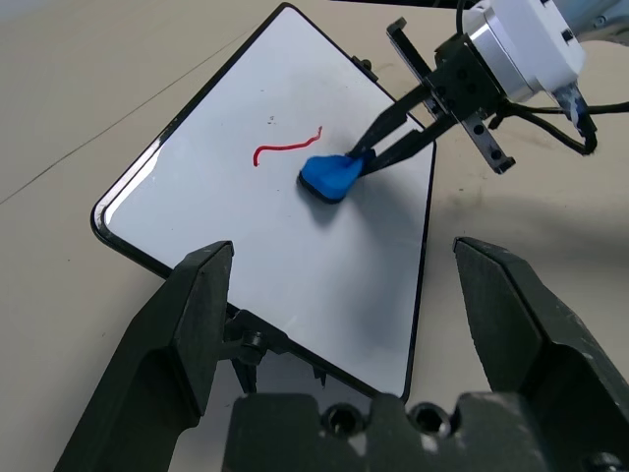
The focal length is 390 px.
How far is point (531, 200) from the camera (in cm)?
17.6
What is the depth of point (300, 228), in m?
0.113
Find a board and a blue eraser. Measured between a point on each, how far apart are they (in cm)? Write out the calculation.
Board: at (330, 272), depth ~ 11.5 cm
Blue eraser: at (328, 176), depth ~ 11.8 cm
Offset in the image plane ~ 2.9 cm
Depth offset = 11.8 - 11.5 = 0.3 cm
Distance = sqrt(offset in the image plane**2 + depth offset**2) = sqrt(2.9**2 + 0.3**2) = 2.9 cm
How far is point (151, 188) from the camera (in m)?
0.086
